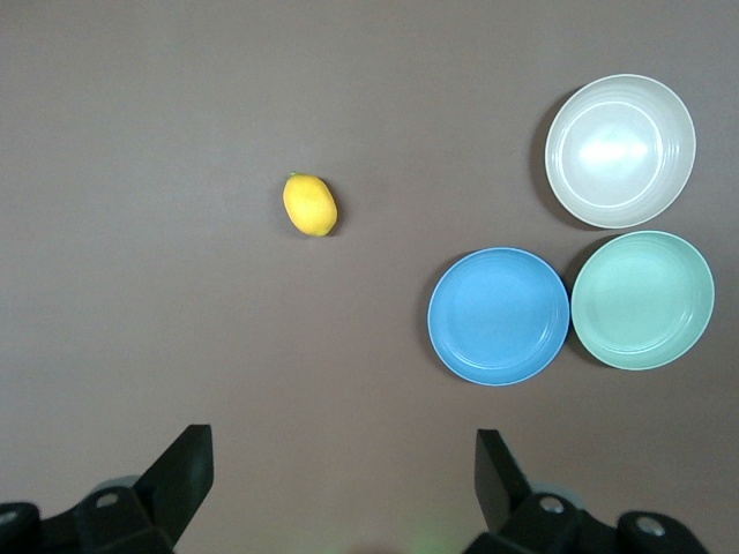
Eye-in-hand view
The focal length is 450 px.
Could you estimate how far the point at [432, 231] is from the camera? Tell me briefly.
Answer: The camera depth at the point at [432, 231] is 63.3 cm.
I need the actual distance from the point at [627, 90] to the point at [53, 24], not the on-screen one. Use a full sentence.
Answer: In the real scene, the point at [627, 90] and the point at [53, 24] are separated by 77.3 cm, point to point.
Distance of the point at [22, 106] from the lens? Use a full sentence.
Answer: The distance from the camera to the point at [22, 106] is 61.5 cm.
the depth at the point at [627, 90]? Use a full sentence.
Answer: Relative to the camera, the point at [627, 90] sits at a depth of 58.7 cm.
